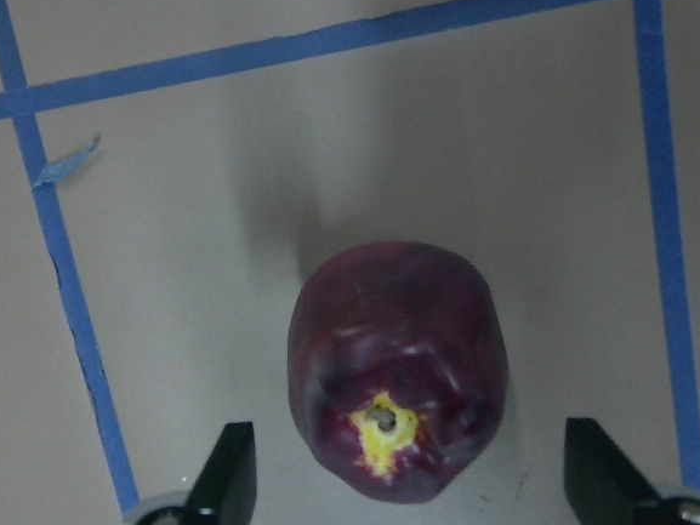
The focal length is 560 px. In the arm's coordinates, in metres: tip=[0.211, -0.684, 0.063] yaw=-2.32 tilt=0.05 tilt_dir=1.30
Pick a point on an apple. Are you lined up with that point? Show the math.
Apple: pixel (399, 367)
Going straight down, the gripper lands at: (407, 437)
Offset right in the picture ≈ -0.001 m
Offset up in the picture ≈ 0.023 m
Picture right, in the arm's axes = (cos(yaw), sin(yaw)) = (cos(-2.32), sin(-2.32)) = (-0.681, -0.732)
Picture up, in the arm's axes = (-sin(yaw), cos(yaw)) = (0.732, -0.681)
Move = offset right · picture right + offset up · picture up = -0.001 · (-0.681, -0.732) + 0.023 · (0.732, -0.681) = (0.018, -0.015) m
Target = tip + move = (0.211, -0.684) + (0.018, -0.015) = (0.229, -0.699) m
Length of the move = √(0.018² + (-0.015)²) = 0.023 m
Lined up (within 0.02 m)? 0.023 ≥ 0.02, so no
